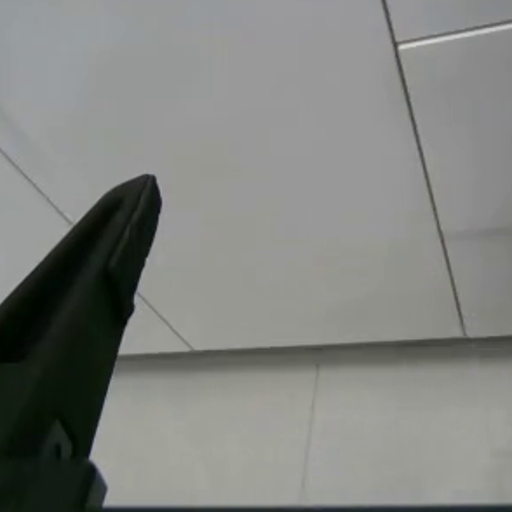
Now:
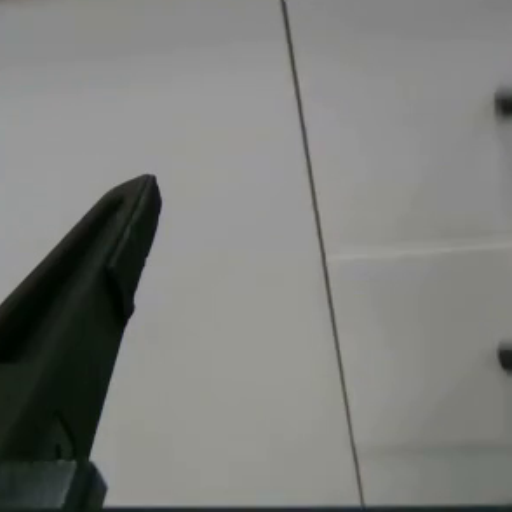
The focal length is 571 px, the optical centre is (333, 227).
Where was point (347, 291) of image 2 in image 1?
[426, 87]
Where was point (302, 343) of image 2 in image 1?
[383, 145]
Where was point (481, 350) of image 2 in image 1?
out of view
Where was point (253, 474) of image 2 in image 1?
[348, 266]
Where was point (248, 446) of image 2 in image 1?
[340, 243]
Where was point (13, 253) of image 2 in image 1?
[83, 87]
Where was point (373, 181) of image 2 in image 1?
out of view
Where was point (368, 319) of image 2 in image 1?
[450, 113]
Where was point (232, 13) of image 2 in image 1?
out of view
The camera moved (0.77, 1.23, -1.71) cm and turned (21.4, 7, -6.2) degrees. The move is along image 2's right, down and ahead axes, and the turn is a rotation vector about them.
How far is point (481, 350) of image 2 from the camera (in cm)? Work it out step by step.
Match in image 1: out of view, so can't triangulate
Estimated depth ~ 48.1 cm
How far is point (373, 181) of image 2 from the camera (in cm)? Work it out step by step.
Match in image 1: out of view, so can't triangulate
Estimated depth ~ 42.0 cm
